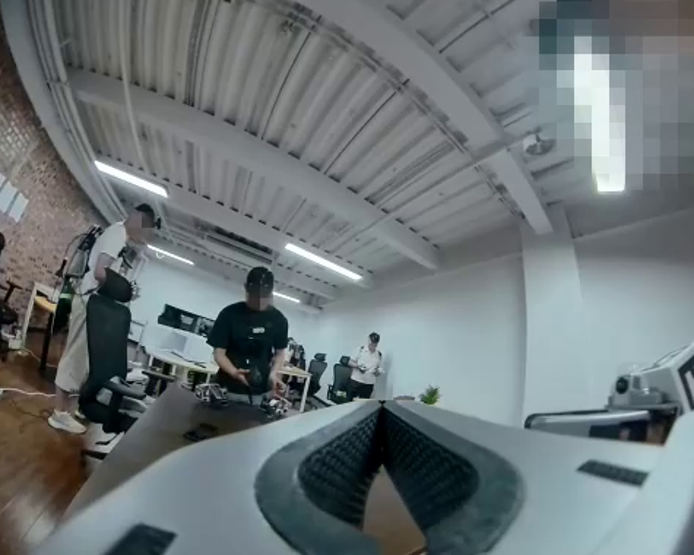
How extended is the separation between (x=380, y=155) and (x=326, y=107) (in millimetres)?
665

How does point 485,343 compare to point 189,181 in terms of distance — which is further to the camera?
point 189,181

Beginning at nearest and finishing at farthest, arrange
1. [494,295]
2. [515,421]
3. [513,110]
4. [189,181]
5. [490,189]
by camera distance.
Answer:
[513,110], [515,421], [490,189], [494,295], [189,181]

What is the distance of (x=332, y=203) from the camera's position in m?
2.34

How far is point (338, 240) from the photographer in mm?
3579

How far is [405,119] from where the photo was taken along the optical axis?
158.8 cm

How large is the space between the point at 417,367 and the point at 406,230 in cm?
190.1

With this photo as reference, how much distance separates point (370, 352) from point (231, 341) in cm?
244.1

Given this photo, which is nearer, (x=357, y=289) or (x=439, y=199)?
(x=439, y=199)

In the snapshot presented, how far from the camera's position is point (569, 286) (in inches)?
54.36

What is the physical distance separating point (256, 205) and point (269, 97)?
5.810 ft

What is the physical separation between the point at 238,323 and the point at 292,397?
3.56 m

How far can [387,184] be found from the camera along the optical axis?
230.1 centimetres

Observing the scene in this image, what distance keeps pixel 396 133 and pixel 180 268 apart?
6096mm

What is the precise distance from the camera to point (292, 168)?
219.0 cm

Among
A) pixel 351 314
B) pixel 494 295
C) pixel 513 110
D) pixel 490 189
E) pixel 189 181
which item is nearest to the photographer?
pixel 513 110

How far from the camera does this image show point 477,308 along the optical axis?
233.4 cm

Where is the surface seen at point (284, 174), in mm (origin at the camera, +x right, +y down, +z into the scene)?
(-649, -1040, 2134)

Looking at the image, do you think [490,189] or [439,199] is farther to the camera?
[439,199]

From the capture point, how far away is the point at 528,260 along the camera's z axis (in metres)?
1.80

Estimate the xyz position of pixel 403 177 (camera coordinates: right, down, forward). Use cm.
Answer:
(57.2, -105.4, 214.8)

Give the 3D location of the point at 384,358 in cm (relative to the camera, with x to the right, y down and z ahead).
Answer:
(60.1, 132.7, 340.9)

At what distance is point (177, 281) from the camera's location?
5.24 m
